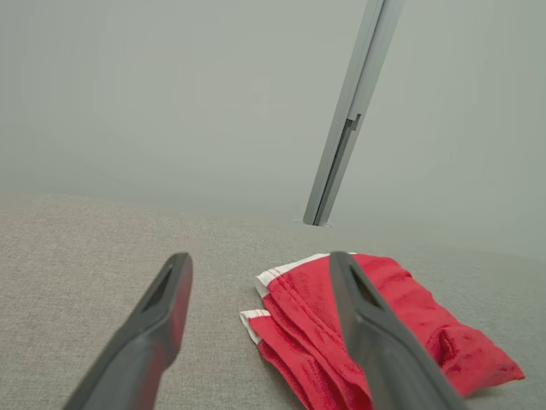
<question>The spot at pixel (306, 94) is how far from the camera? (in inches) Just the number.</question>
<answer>27.1</answer>
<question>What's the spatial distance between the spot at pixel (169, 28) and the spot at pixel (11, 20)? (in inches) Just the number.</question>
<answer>10.2</answer>
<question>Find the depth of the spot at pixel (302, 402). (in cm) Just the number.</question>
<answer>22.1</answer>
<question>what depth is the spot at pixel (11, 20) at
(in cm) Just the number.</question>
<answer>56.3</answer>
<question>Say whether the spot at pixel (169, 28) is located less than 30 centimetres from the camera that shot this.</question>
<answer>no</answer>
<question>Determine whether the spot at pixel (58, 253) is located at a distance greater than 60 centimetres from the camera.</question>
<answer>no</answer>
